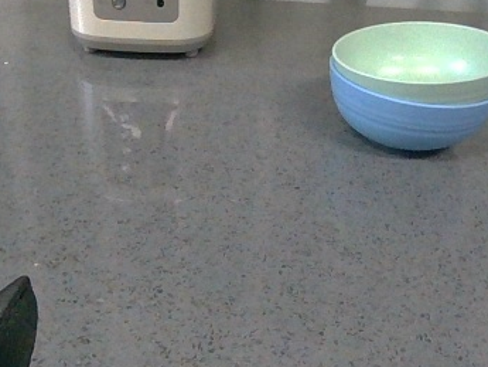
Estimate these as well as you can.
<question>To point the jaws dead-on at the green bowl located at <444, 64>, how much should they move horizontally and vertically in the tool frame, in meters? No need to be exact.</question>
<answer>It's 0.19 m to the right and 0.08 m down.</answer>
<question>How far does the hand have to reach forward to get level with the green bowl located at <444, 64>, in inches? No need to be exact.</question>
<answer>15 in along the approach axis.</answer>
